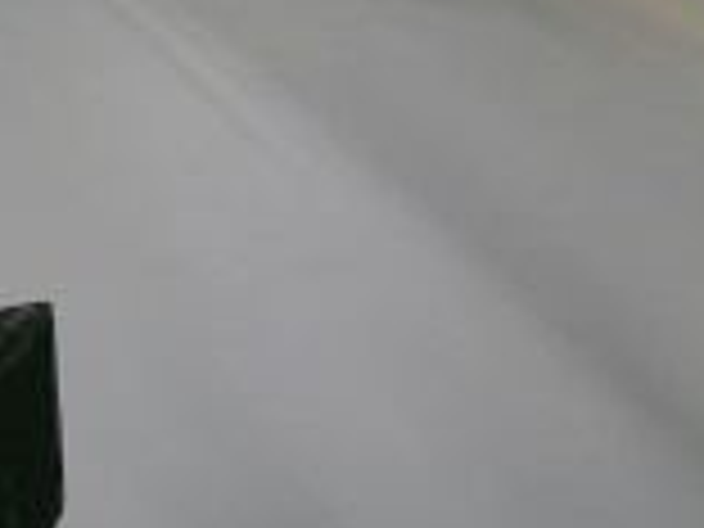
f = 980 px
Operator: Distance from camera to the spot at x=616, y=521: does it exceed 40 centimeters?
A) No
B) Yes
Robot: A
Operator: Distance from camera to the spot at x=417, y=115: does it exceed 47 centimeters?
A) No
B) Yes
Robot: A
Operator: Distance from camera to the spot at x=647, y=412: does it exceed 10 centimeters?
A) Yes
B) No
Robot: A
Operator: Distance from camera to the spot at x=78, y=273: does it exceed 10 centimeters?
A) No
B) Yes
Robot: B
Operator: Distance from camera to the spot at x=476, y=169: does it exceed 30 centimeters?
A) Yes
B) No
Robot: B
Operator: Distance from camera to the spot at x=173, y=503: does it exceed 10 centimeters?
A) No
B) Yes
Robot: B
